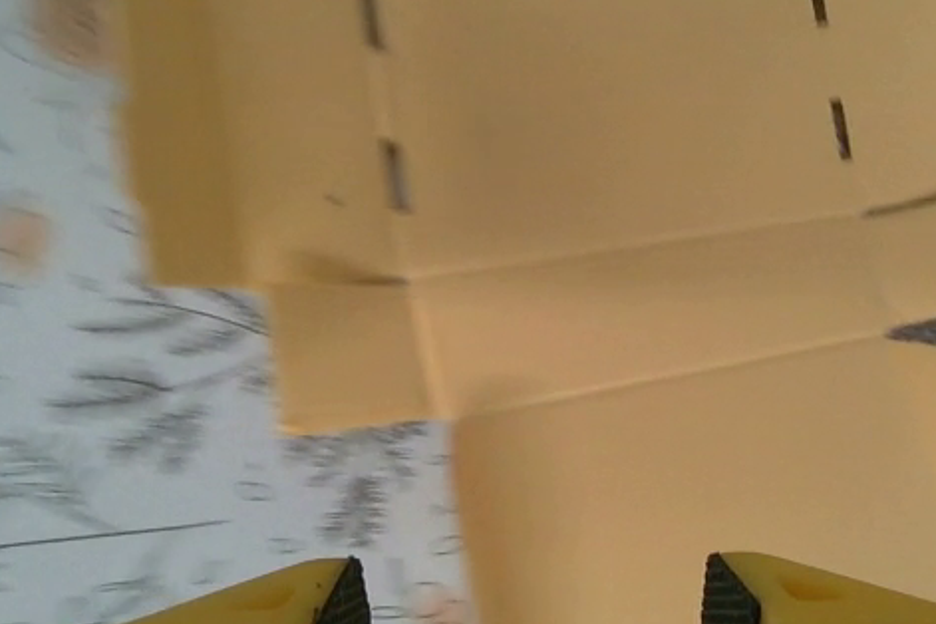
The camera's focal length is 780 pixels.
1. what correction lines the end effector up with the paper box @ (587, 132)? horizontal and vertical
right: 1.7 cm; up: 1.9 cm
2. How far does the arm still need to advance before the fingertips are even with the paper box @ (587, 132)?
15.5 cm
